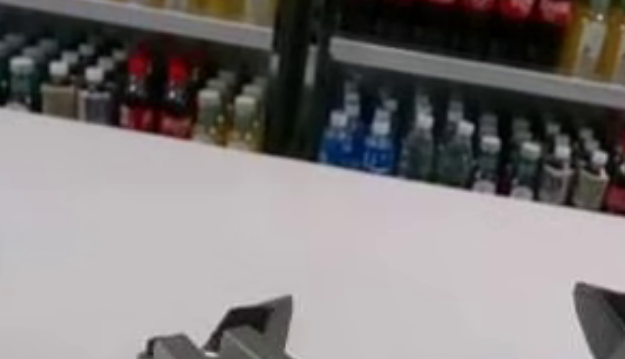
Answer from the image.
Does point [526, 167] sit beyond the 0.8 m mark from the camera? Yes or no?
yes
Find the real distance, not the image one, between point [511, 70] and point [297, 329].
about 0.96 m
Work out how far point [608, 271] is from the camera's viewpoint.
about 0.54 m
